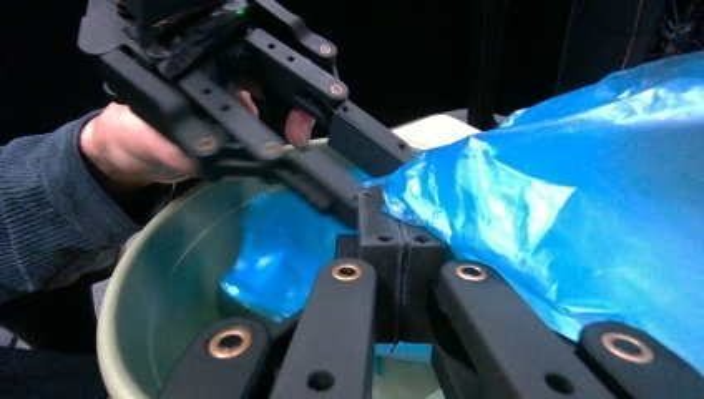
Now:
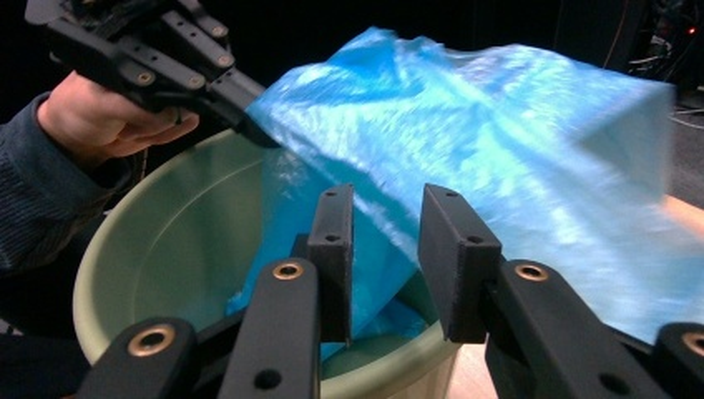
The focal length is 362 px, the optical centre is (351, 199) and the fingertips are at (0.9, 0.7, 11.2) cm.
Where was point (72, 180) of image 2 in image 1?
[106, 214]
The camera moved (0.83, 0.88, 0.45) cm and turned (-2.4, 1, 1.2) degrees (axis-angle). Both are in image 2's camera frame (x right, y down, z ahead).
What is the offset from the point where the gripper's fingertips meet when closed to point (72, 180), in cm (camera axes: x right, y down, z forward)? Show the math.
Match in image 1: (106, 214)
Lens distortion: too large to triangulate
Depth ~ 25.8 cm
Right of the camera ~ -20.1 cm
Down from the camera ~ -1.3 cm
Offset = (right, down, depth) - fingertips = (-20.1, -1.3, 25.8) - (0.9, 0.7, 11.2) = (-21.0, -2.0, 14.6) cm
Between the fingers? no
